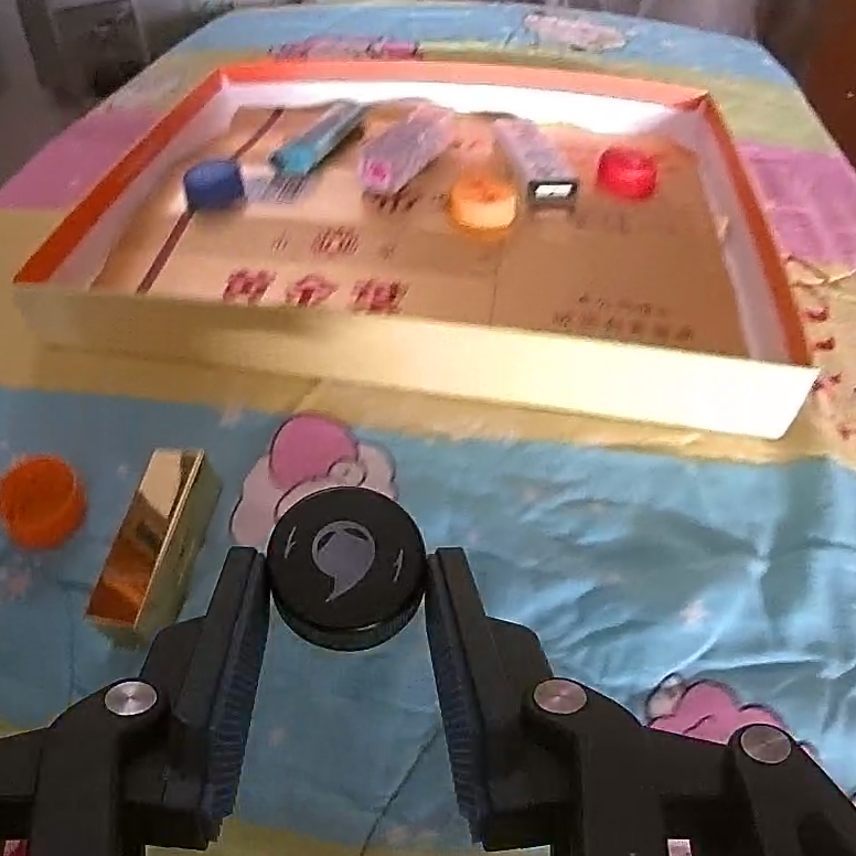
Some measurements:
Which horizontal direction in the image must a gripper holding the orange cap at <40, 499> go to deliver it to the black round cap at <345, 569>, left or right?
right
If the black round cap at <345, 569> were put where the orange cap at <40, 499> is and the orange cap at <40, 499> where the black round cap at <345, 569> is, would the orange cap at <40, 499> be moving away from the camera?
no
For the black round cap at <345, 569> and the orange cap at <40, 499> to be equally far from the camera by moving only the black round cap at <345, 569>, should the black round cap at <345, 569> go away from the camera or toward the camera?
away from the camera
